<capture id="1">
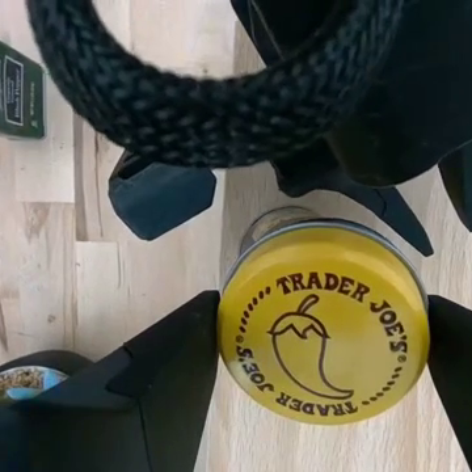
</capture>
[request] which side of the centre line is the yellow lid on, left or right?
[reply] right
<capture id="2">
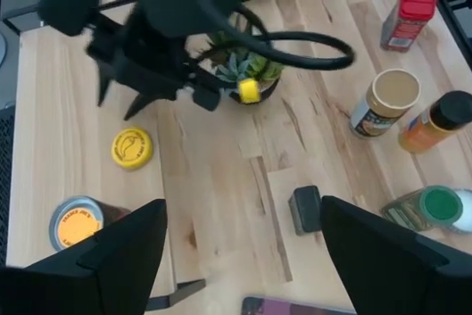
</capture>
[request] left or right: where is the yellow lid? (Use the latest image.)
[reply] left
